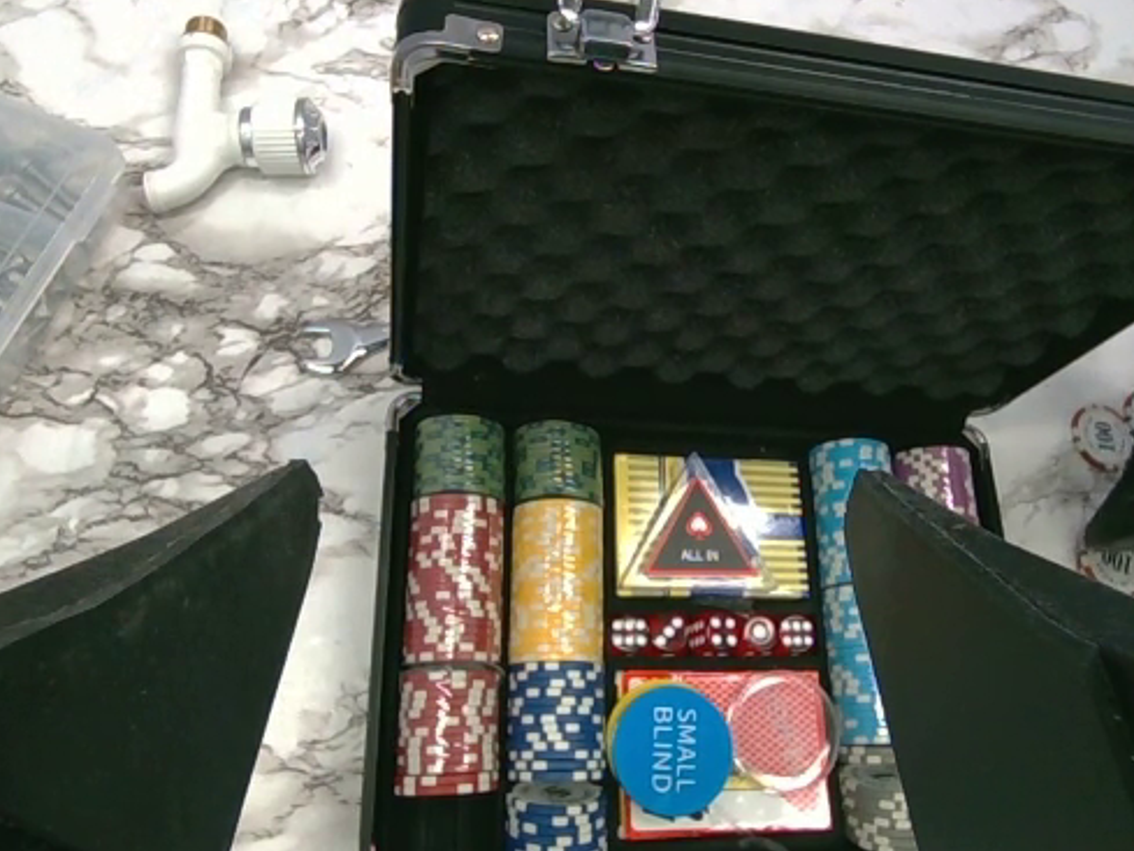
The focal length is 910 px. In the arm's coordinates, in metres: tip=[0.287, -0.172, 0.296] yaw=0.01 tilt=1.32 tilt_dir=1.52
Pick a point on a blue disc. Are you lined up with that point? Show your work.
Blue disc: pixel (671, 745)
Where the gripper would land if lowered vertically: (463, 671)
Offset right in the picture ≈ 0.086 m
Offset up in the picture ≈ -0.026 m
Picture right, in the arm's axes = (cos(yaw), sin(yaw)) = (cos(0.01), sin(0.01)) = (1.000, 0.010)
Picture up, in the arm's axes = (-sin(yaw), cos(yaw)) = (-0.010, 1.000)
Move = offset right * picture right + offset up * picture up = 0.086 * (1.000, 0.010) + (-0.026) * (-0.010, 1.000) = (0.086, -0.025) m
New position = tip + move = (0.287, -0.172) + (0.086, -0.025) = (0.373, -0.197) m
Length of the move = sqrt(0.086^2 + (-0.025)^2) = 0.090 m
Lined up (within 0.02 m)? 0.090 >= 0.02, so no
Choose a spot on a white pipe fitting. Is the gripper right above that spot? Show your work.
White pipe fitting: pixel (279, 137)
Where the gripper would land if lowered vertically: (463, 671)
Offset right in the picture ≈ -0.106 m
Offset up in the picture ≈ 0.246 m
Picture right, in the arm's axes = (cos(yaw), sin(yaw)) = (cos(0.01), sin(0.01)) = (1.000, 0.010)
Picture up, in the arm's axes = (-sin(yaw), cos(yaw)) = (-0.010, 1.000)
Move = offset right * picture right + offset up * picture up = -0.106 * (1.000, 0.010) + 0.246 * (-0.010, 1.000) = (-0.108, 0.245) m
New position = tip + move = (0.287, -0.172) + (-0.108, 0.245) = (0.179, 0.073) m
Length of the move = sqrt((-0.108)^2 + 0.245^2) = 0.268 m
Lined up (within 0.02 m)? 0.268 >= 0.02, so no
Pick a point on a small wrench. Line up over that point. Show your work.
Small wrench: pixel (351, 344)
Where the gripper would land if lowered vertically: (463, 671)
Offset right in the picture ≈ -0.061 m
Offset up in the picture ≈ 0.156 m
Picture right, in the arm's axes = (cos(yaw), sin(yaw)) = (cos(0.01), sin(0.01)) = (1.000, 0.010)
Picture up, in the arm's axes = (-sin(yaw), cos(yaw)) = (-0.010, 1.000)
Move = offset right * picture right + offset up * picture up = -0.061 * (1.000, 0.010) + 0.156 * (-0.010, 1.000) = (-0.063, 0.155) m
New position = tip + move = (0.287, -0.172) + (-0.063, 0.155) = (0.224, -0.017) m
Length of the move = sqrt((-0.063)^2 + 0.155^2) = 0.167 m
Lined up to begin with (within 0.02 m)? 0.167 >= 0.02, so no
